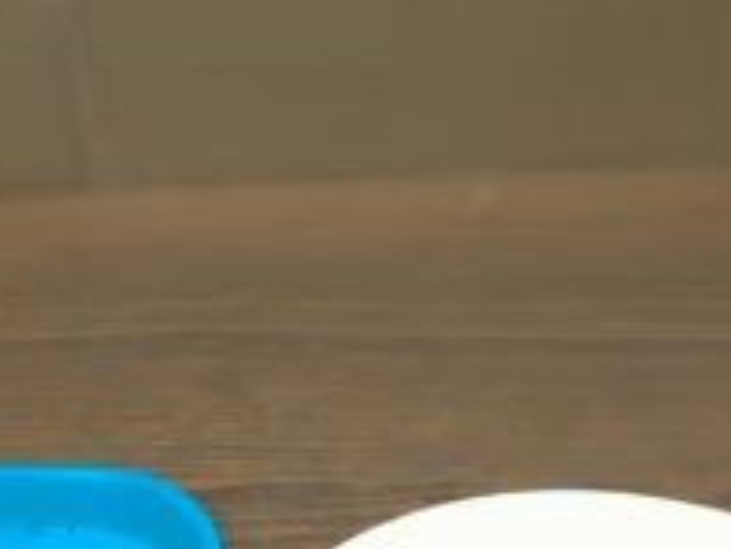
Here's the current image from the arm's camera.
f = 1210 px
How far away does the spot at pixel [313, 198] sit from the point where this was shot? A rough figure will do.
Answer:
Its depth is about 608 millimetres.
Camera distance of the spot at pixel [20, 465]? A rough figure will do.
Answer:
Maybe 390 millimetres.
Find the depth of the spot at pixel [632, 165]. A rough figure will do.
Answer:
Depth: 618 millimetres.
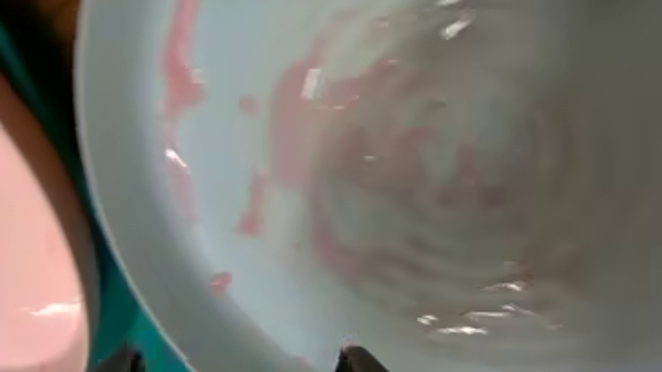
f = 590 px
How far away does the spot at pixel [46, 137] sit from the point where this was shot? A rough figure will do.
Answer:
Its depth is about 150 millimetres.
Camera distance of the spot at pixel [318, 124]? A rough figure will do.
Answer:
Maybe 145 millimetres.
Find the depth of the spot at pixel [207, 78]. A rough figure will do.
Answer:
Depth: 139 millimetres.
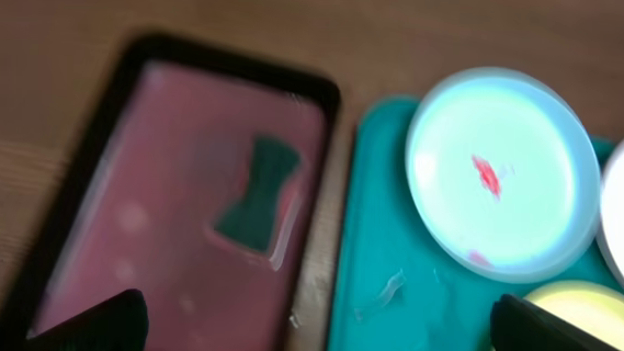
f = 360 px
How far away does the spot at pixel [378, 18] sit from the point where this was shot? A rough figure will do.
Answer:
Its depth is about 385 millimetres.
Camera distance of the spot at pixel [337, 336]? A rough figure will do.
Answer:
Maybe 276 millimetres.
Find the depth of the spot at pixel [615, 292]. A rough figure will do.
Answer:
Depth: 313 millimetres.
